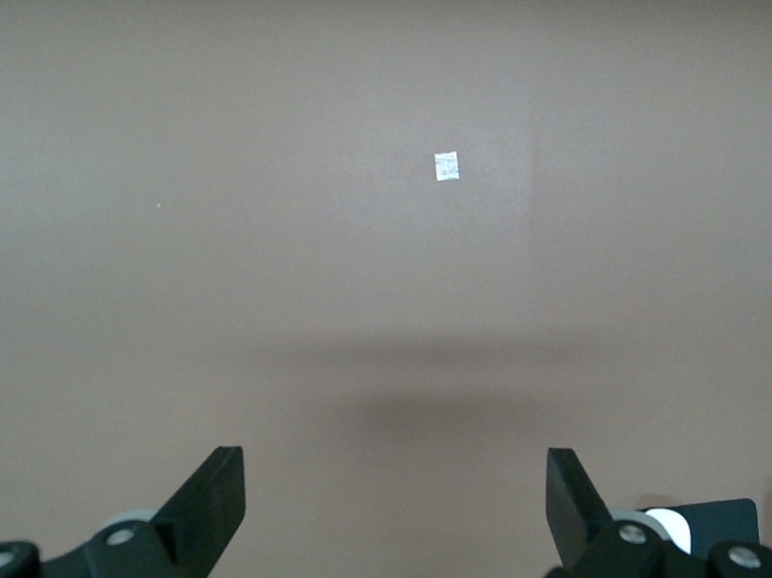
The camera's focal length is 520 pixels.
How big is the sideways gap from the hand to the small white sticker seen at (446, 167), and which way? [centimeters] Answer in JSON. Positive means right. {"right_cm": 3}
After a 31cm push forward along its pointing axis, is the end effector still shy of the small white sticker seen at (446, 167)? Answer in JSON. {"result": true}
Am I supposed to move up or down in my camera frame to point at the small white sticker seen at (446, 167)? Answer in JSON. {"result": "up"}
